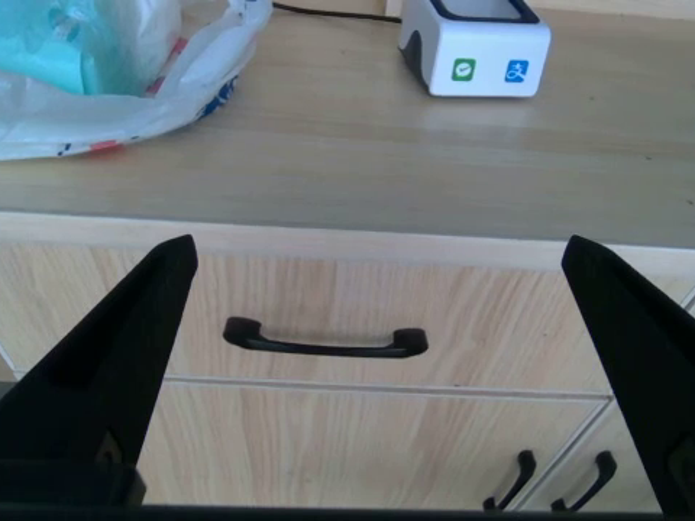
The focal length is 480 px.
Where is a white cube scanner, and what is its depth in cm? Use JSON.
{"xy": [475, 42], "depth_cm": 35.8}
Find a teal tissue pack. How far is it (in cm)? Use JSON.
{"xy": [51, 41], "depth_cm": 25.7}
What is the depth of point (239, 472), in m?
0.45
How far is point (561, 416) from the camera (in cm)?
38.9
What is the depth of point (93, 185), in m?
0.27
